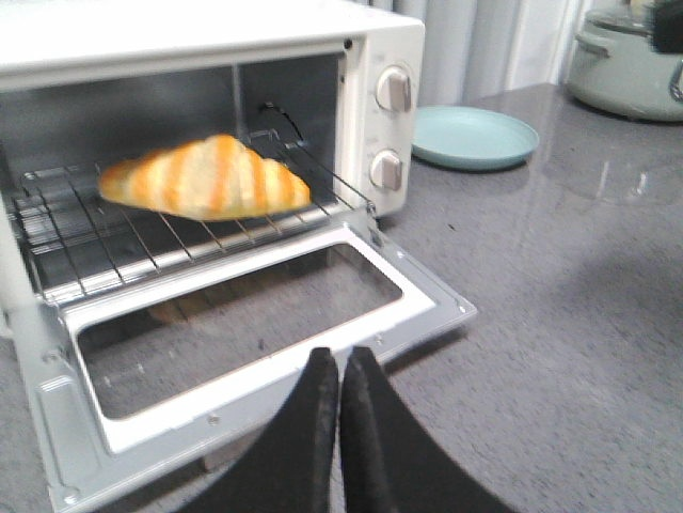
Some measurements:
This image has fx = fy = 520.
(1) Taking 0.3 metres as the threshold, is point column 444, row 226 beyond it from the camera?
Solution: Yes.
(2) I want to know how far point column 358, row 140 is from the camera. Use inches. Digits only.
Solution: 18.1
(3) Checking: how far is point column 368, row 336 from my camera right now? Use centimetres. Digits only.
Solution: 36.1
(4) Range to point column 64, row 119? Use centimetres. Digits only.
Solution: 49.9
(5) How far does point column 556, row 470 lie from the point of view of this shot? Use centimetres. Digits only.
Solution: 31.8
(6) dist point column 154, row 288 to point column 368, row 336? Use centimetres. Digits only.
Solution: 16.4
